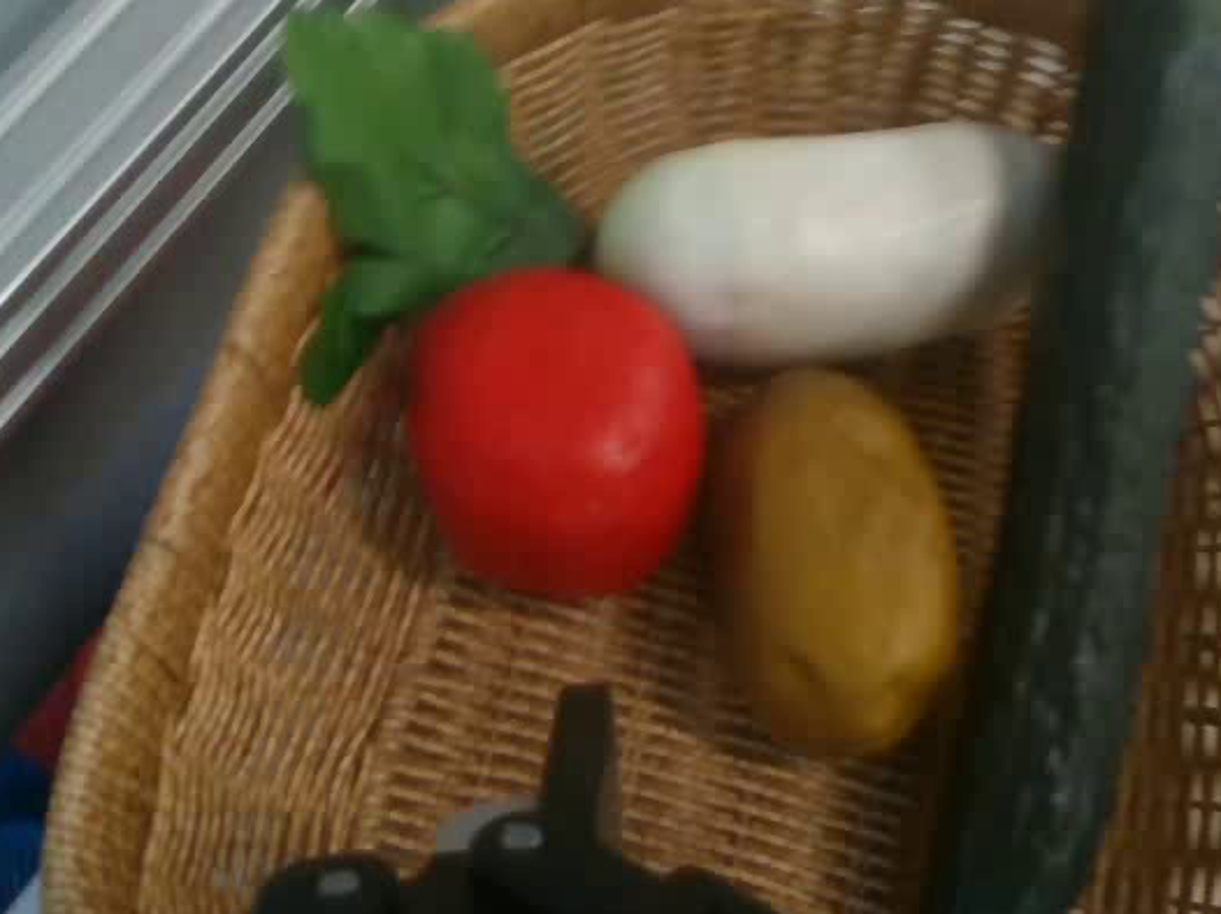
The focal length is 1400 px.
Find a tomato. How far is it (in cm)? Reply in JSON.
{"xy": [558, 432], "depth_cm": 29.9}
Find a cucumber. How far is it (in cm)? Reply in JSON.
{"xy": [1113, 432], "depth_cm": 30.4}
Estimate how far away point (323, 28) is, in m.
0.313
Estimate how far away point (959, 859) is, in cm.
30.0
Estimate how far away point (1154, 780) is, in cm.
33.5
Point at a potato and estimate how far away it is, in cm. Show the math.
Location: (836, 560)
Edge pixels: (807, 369), (866, 754)
Span in the image = √((866 − 807)² + (754 − 369)²) = 389 px
True span ≈ 8.9 cm
Distance from the camera = focal length × true span ÷ span in the image = 1400 × 8.9 ÷ 389 = 32.0 cm
